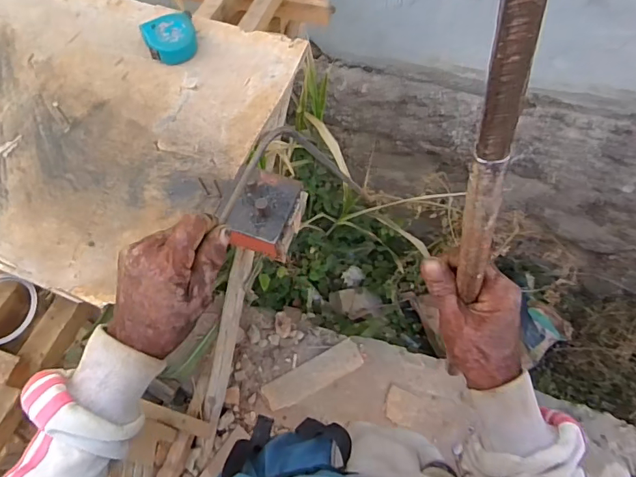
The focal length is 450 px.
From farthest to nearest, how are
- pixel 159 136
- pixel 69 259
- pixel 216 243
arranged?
pixel 159 136 → pixel 69 259 → pixel 216 243

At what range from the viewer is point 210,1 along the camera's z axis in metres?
0.877

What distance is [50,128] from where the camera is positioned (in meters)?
0.636

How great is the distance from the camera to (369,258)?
82.69 inches

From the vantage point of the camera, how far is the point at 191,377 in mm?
1398

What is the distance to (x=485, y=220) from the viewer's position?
310 millimetres

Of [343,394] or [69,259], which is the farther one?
[343,394]

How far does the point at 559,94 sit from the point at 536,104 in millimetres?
73

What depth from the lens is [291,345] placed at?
1.495m

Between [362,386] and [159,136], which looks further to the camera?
[362,386]

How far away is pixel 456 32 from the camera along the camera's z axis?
1295 millimetres

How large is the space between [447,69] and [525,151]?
370 mm

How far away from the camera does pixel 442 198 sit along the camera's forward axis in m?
1.635

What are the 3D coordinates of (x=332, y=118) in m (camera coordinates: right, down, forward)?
(0.043, -0.430, 1.609)

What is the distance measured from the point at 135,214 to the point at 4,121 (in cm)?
28.0

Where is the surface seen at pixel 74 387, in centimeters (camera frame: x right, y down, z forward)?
(-19.4, 11.7, 34.7)

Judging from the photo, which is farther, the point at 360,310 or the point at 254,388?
the point at 360,310

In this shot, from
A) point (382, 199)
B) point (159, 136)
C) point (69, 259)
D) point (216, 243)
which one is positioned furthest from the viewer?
point (382, 199)

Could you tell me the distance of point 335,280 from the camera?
84.08 inches

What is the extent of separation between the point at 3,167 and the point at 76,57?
22.6cm

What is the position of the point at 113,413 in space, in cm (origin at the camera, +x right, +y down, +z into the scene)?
(-15.7, 13.3, 33.9)

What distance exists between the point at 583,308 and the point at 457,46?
4.035ft

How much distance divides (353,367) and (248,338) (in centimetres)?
34.7
